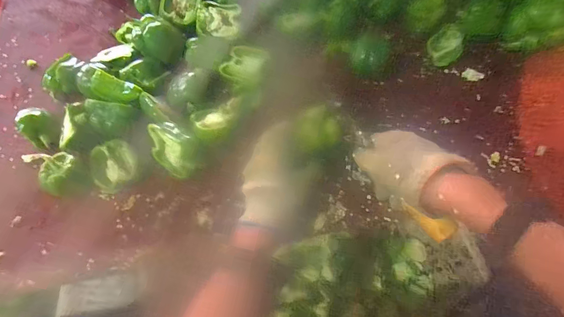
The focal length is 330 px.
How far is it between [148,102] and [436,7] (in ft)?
1.58

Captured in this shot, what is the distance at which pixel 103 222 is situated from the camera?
468 mm

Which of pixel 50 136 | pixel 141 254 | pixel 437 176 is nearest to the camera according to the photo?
pixel 437 176

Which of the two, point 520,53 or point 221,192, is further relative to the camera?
point 520,53

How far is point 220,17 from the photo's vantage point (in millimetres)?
578

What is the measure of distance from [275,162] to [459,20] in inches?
15.49

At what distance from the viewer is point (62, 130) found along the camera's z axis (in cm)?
50.9

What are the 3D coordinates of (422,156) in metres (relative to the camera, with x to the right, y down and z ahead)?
(0.141, -0.002, 0.335)

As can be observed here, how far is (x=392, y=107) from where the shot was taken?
1.822 ft

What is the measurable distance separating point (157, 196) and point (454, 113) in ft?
1.56

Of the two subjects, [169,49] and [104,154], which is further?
[169,49]

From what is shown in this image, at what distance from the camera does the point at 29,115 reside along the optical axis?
0.49 meters

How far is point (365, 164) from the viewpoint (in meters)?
0.37

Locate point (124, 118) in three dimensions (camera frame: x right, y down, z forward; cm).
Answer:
(-23.3, -5.9, 49.4)

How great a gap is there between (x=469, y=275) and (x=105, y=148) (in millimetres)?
595

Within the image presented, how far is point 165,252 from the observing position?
46.2 cm

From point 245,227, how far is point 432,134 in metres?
0.32

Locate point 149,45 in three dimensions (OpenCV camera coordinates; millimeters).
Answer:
(-208, -177, 524)

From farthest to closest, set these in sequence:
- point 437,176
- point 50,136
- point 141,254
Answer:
point 50,136
point 141,254
point 437,176

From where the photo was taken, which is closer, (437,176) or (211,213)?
(437,176)

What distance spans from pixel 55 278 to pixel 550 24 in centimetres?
79.4

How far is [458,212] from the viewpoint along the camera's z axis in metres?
0.30

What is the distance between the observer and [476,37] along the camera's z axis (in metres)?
0.54
